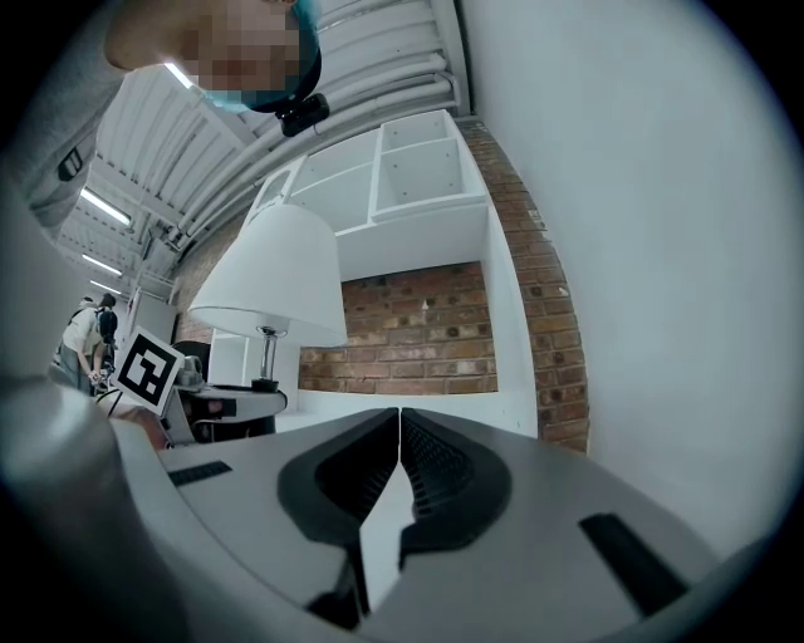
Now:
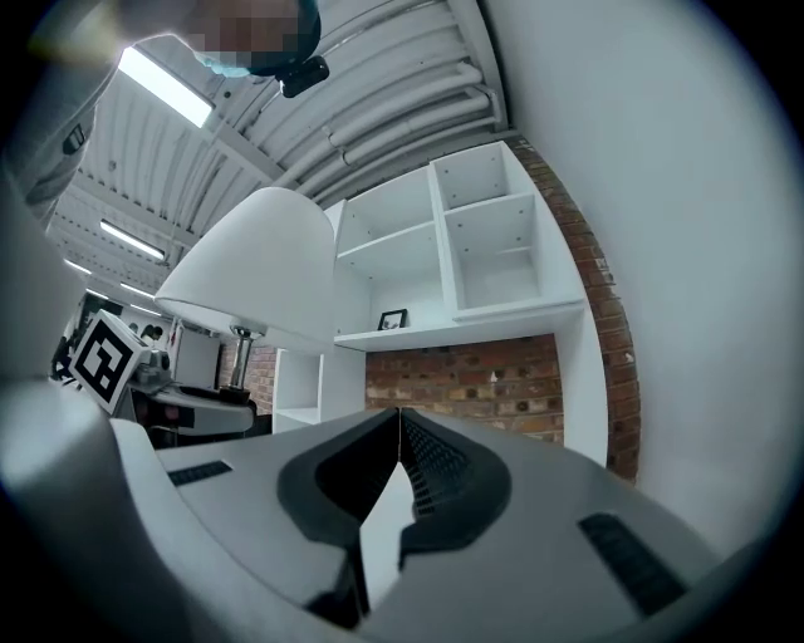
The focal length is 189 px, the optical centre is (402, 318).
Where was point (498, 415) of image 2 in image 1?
[429, 341]
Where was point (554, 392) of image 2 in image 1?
[484, 318]
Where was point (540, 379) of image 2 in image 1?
[470, 307]
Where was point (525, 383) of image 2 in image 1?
[455, 310]
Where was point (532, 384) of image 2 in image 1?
[461, 311]
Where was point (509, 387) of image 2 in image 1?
[439, 314]
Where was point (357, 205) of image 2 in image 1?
[316, 161]
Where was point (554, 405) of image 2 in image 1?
[484, 330]
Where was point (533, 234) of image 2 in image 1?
[460, 176]
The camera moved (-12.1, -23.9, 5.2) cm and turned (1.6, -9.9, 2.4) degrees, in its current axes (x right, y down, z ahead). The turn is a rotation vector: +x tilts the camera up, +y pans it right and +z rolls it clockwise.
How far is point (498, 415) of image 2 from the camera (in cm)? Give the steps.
In image 1: (429, 341)
Lens distortion: too large to triangulate
Estimated depth ≈ 56.6 cm
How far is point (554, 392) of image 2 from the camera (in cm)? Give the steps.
In image 1: (484, 318)
Lens distortion: too large to triangulate
Estimated depth ≈ 50.4 cm
